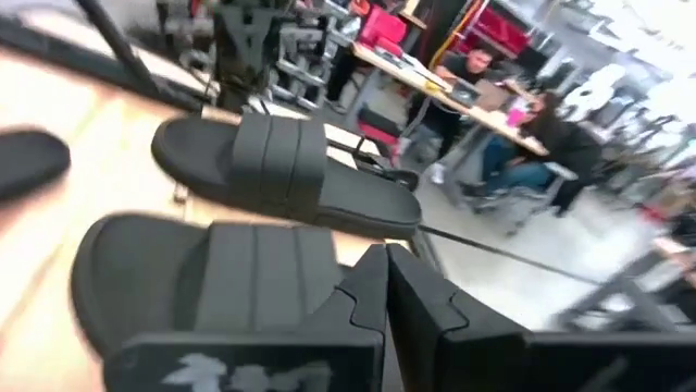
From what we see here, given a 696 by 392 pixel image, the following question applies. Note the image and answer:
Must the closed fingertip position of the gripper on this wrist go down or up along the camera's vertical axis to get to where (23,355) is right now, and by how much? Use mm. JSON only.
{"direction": "down", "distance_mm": 105}

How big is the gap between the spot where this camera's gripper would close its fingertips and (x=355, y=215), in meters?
0.212

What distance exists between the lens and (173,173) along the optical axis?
0.881 ft

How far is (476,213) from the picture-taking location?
9.450ft

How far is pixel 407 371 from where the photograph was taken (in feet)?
0.260

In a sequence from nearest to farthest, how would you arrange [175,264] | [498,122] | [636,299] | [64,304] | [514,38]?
[175,264] < [64,304] < [636,299] < [498,122] < [514,38]

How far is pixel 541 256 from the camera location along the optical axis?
285.7cm

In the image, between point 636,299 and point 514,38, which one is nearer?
point 636,299

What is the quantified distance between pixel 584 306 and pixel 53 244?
2704mm

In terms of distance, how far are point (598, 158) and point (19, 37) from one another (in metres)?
3.138

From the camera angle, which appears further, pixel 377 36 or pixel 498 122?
pixel 498 122

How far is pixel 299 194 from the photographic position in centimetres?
28.1

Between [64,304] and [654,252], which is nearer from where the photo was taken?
[64,304]

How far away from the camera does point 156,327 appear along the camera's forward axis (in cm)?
16.3

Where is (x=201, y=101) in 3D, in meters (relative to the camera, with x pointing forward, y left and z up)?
(0.628, 0.266, 0.170)

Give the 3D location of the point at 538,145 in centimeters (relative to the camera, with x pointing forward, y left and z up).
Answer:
(257.6, -140.2, 37.8)

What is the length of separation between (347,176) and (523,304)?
229.5 cm

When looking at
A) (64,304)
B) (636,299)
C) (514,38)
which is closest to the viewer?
(64,304)

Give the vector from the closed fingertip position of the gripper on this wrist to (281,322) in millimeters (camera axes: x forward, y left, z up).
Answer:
(53, 42, -40)

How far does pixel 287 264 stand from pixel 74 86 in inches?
21.18

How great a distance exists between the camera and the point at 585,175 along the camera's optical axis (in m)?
2.630

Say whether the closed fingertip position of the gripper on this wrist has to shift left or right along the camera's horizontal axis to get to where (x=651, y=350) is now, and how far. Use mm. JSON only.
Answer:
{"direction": "right", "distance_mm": 19}

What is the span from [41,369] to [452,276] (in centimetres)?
206.1

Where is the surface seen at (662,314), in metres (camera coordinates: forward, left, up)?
(1.882, -1.703, -0.639)

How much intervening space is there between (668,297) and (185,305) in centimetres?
284.5

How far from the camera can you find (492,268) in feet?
7.806

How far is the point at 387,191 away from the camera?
1.225ft
